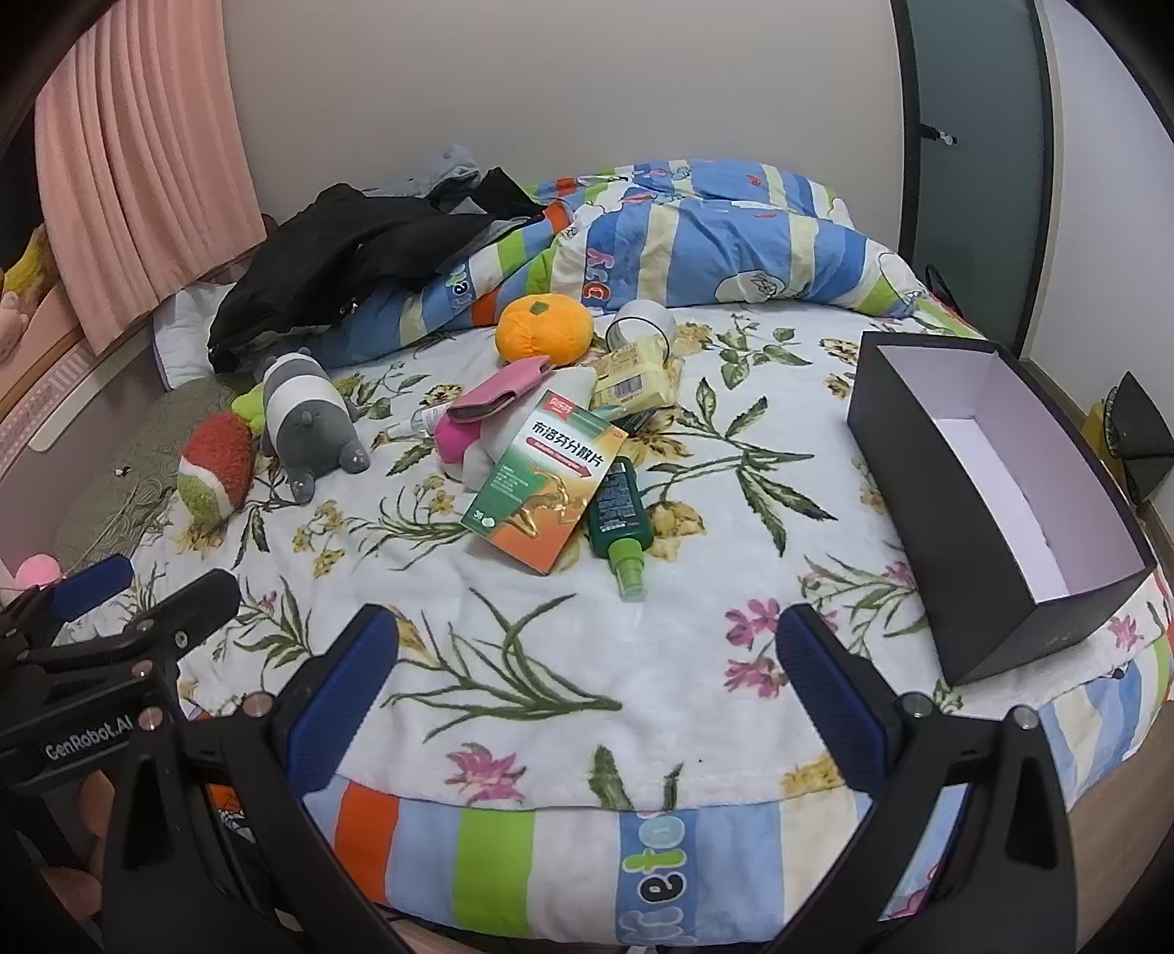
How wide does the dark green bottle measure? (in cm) It measures about 5.1 cm.
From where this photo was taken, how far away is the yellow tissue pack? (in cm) Maybe 46.9 cm.
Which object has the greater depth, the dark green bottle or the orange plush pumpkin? The orange plush pumpkin, by depth.
